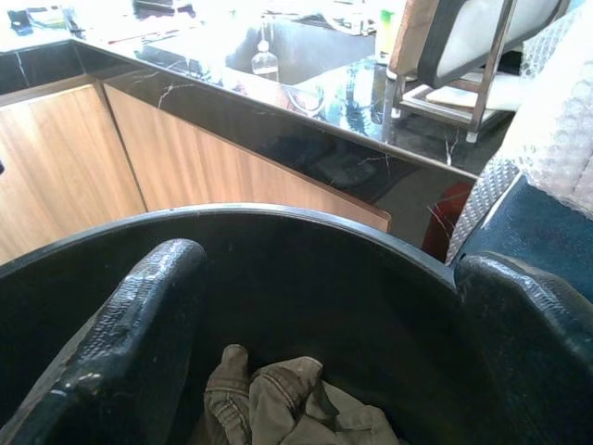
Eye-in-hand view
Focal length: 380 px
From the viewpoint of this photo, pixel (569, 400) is 6.1 cm away.
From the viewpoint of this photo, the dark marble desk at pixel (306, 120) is 54.7 cm away.
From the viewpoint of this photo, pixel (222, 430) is 26.6 cm away.
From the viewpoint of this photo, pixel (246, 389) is 27.6 cm away.
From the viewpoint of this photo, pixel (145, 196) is 135.6 cm away.
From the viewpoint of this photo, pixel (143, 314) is 6.4 cm away.
